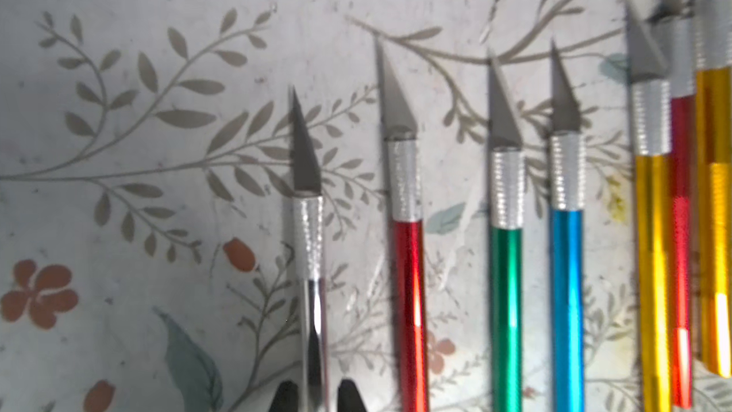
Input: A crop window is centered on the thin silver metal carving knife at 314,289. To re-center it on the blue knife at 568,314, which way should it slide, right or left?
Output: Right.
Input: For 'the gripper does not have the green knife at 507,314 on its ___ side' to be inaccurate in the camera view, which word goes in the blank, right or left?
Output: Right.
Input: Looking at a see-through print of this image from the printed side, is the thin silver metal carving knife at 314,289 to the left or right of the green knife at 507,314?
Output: Left.
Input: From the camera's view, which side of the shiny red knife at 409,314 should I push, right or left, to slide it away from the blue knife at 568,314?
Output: Right.
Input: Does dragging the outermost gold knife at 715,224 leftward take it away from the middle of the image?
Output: No.
